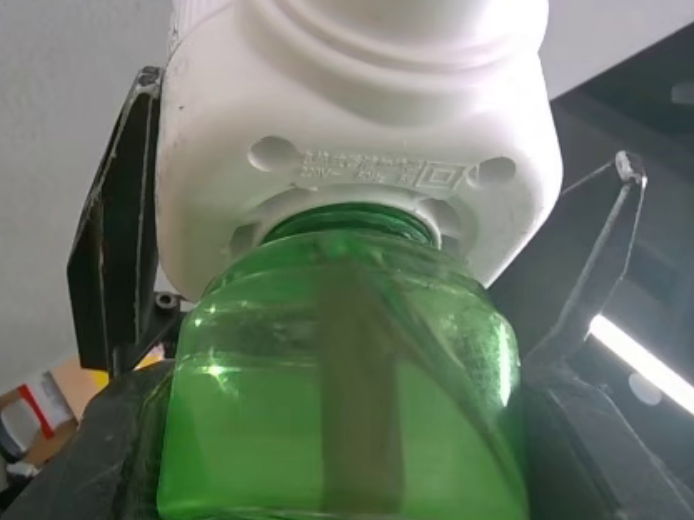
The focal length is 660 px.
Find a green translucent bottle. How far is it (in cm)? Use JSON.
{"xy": [342, 422], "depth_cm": 7.1}
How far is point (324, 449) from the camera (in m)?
0.07
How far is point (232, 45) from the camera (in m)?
0.08
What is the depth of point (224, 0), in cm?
8.0
